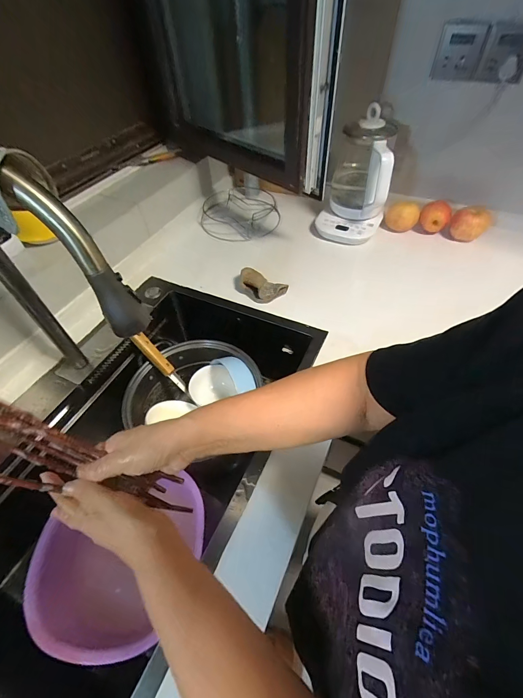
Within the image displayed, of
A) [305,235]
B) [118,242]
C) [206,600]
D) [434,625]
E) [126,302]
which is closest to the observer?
[434,625]

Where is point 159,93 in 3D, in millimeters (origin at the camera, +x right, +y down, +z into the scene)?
(-261, -655, 804)

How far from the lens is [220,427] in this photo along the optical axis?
311mm

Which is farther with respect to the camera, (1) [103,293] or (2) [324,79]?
(2) [324,79]

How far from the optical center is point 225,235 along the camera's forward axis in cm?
87.1

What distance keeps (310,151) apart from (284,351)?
407 millimetres

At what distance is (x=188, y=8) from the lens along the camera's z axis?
72.5cm

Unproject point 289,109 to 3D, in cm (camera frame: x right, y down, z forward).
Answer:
(5.1, -42.5, 55.7)

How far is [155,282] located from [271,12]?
54.8 centimetres

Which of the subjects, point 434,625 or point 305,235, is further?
point 305,235

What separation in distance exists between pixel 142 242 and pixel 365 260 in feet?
1.94

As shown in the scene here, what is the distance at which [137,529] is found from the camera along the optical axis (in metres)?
0.28

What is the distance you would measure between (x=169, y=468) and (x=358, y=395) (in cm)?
20.9

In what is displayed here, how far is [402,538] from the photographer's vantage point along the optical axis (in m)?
0.23

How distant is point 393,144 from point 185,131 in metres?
0.54

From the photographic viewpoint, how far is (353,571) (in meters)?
0.27

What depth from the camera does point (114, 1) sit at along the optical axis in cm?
66.6

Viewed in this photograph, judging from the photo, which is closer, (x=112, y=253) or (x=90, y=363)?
(x=90, y=363)

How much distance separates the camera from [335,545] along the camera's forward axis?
0.30 metres

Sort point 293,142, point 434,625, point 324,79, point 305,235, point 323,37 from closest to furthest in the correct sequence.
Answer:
point 434,625 < point 323,37 < point 324,79 < point 293,142 < point 305,235

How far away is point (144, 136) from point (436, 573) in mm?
1012

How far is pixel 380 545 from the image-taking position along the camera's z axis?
25.1cm

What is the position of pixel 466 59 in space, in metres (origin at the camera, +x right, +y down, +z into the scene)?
(0.490, -0.693, 0.750)
